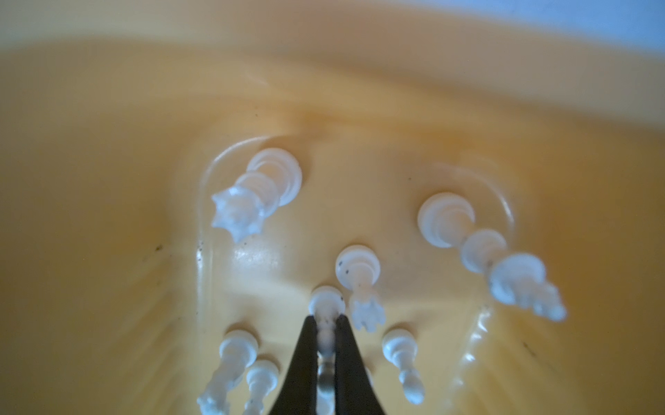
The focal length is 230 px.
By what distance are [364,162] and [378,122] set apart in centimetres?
1.4

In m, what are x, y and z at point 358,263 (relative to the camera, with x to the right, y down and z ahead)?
(0.013, 0.024, 0.089)

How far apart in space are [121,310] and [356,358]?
76 millimetres

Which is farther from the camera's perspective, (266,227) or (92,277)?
(266,227)

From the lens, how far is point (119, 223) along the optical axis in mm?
68

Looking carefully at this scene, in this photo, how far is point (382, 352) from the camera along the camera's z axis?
0.11 meters

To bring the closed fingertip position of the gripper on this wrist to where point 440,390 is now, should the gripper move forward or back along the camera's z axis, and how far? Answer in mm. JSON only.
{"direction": "forward", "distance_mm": 26}

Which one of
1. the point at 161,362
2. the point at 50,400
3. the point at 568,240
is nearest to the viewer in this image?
the point at 50,400

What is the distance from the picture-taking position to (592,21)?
7.4cm

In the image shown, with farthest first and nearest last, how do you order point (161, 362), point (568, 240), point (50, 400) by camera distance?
point (161, 362)
point (568, 240)
point (50, 400)

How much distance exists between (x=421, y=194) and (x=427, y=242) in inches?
0.81

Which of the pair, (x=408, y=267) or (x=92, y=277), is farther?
(x=408, y=267)

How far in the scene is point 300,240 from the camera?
0.10 metres

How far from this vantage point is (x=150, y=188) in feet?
0.25

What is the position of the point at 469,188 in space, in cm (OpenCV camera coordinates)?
(5.4, -0.3, 8.7)

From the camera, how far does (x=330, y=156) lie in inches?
3.35

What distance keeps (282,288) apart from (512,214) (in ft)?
0.32

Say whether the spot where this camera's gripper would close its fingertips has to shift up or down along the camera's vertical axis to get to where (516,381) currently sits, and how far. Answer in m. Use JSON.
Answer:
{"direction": "down", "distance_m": 0.019}

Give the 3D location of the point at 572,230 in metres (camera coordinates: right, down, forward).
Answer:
(0.083, 0.011, 0.077)

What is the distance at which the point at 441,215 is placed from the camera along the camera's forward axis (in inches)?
3.27

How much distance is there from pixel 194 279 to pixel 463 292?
0.12 meters

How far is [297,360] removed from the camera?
0.07 metres

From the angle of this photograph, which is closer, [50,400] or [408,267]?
[50,400]

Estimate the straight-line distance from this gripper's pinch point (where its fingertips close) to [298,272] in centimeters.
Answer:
2.3

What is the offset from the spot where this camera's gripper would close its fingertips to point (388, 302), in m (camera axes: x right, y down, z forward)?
(0.030, -0.006, 0.010)

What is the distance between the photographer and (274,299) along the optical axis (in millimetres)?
105

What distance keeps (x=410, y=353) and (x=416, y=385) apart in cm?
1.3
